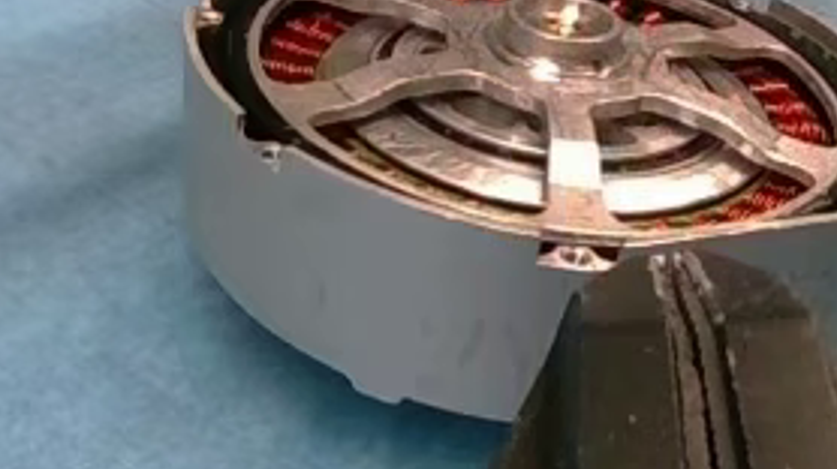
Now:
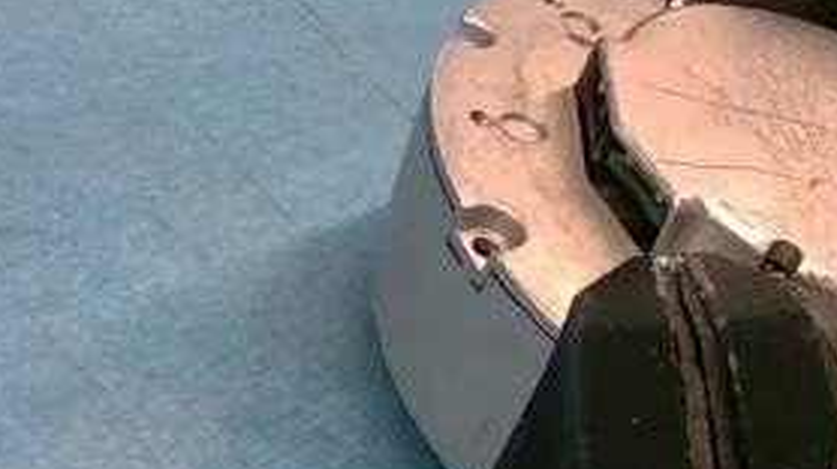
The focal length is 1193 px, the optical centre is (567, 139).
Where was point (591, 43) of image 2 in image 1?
moved
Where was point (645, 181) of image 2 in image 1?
moved
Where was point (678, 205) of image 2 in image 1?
moved
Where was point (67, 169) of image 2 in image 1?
out of view
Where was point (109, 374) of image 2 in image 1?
out of view
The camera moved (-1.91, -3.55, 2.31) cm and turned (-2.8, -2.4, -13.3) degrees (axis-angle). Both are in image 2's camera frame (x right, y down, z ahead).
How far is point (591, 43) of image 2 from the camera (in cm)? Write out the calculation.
In image 1: it moved, so can't triangulate
Depth ≈ 14.3 cm
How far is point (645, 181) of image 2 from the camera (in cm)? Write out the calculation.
In image 1: it moved, so can't triangulate
Depth ≈ 12.0 cm
